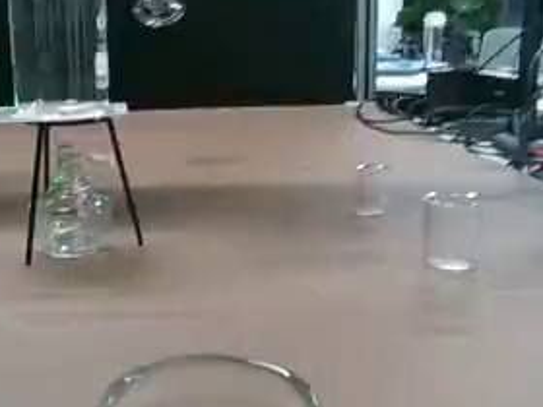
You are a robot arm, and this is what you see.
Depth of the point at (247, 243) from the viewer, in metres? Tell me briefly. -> Relative to the camera, the point at (247, 243) sits at a depth of 0.719 m.
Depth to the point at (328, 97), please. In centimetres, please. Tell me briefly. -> The distance between the lens and the point at (328, 97) is 187.5 cm.
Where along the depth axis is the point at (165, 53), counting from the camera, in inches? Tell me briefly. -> The distance between the lens and the point at (165, 53) is 71.0 in.
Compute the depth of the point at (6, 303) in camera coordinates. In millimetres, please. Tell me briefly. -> The z-distance from the camera to the point at (6, 303) is 555 mm.
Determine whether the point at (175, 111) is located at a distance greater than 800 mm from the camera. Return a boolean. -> true
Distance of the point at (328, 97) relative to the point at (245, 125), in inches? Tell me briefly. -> The point at (245, 125) and the point at (328, 97) are 14.6 in apart.
